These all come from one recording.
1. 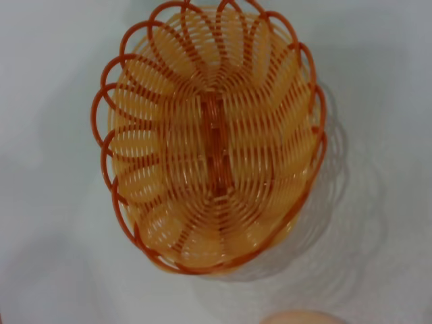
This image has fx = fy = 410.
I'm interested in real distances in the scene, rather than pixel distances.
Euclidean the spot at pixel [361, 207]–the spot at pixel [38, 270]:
0.218 metres
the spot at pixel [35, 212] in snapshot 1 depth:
0.300 metres
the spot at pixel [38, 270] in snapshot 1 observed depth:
0.281 metres
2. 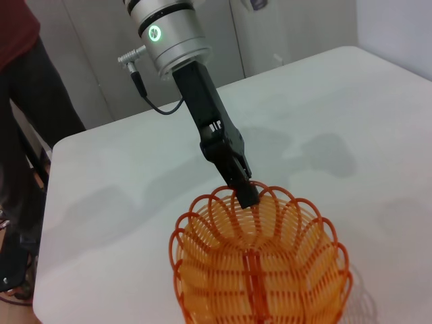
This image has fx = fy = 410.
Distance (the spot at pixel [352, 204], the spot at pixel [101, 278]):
0.287 metres
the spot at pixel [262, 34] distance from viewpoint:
1.562 metres
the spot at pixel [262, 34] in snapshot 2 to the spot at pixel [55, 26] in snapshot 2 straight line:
0.847 metres
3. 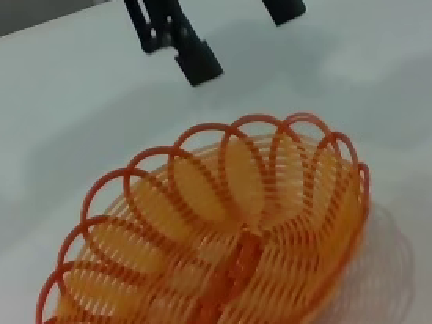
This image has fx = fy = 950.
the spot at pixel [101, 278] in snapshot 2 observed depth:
0.444 metres
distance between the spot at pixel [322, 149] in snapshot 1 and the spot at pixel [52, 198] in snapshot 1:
0.196 metres
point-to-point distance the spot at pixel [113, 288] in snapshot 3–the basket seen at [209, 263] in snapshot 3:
0.047 metres
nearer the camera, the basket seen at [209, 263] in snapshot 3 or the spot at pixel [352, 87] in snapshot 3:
The basket seen at [209, 263] in snapshot 3
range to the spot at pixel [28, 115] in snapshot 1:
0.338 metres
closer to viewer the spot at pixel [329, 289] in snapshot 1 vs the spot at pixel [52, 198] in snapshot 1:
The spot at pixel [329, 289] in snapshot 1
